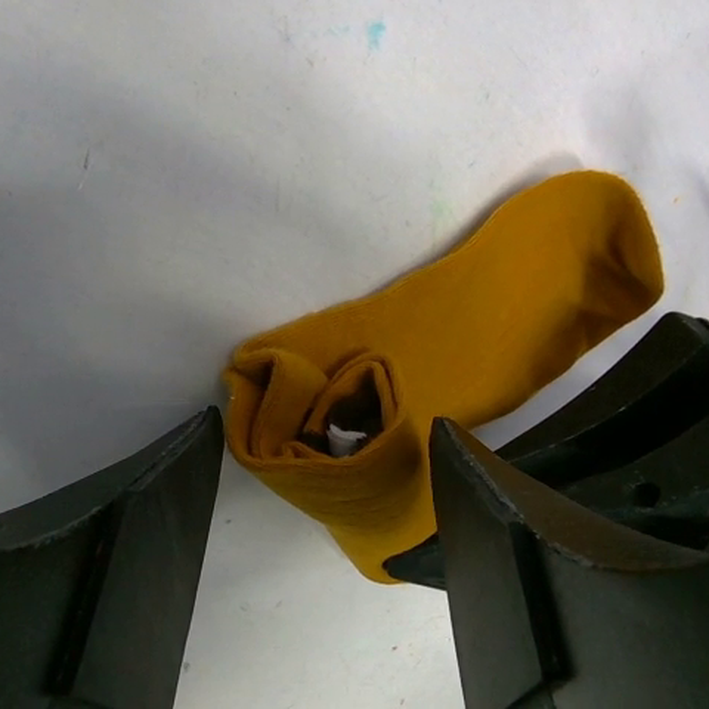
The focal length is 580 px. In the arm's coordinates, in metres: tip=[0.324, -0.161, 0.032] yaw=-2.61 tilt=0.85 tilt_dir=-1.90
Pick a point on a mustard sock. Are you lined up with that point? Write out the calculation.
Mustard sock: at (470, 333)
Spot straight below the gripper: (299, 412)
Error right in the picture ≈ 0.080 m
Error up in the picture ≈ 0.004 m
Picture right, in the arm's axes = (cos(yaw), sin(yaw)) = (cos(-2.61), sin(-2.61)) = (-0.862, -0.507)
Picture up, in the arm's axes = (-sin(yaw), cos(yaw)) = (0.507, -0.862)
Move = error right × picture right + error up × picture up = 0.080 × (-0.862, -0.507) + 0.004 × (0.507, -0.862) = (-0.067, -0.044) m
Goal = tip + move = (0.324, -0.161) + (-0.067, -0.044) = (0.257, -0.205) m
Length of the move = √((-0.067)² + (-0.044)²) = 0.080 m
Lined up (within 0.02 m)? 0.080 ≥ 0.02, so no
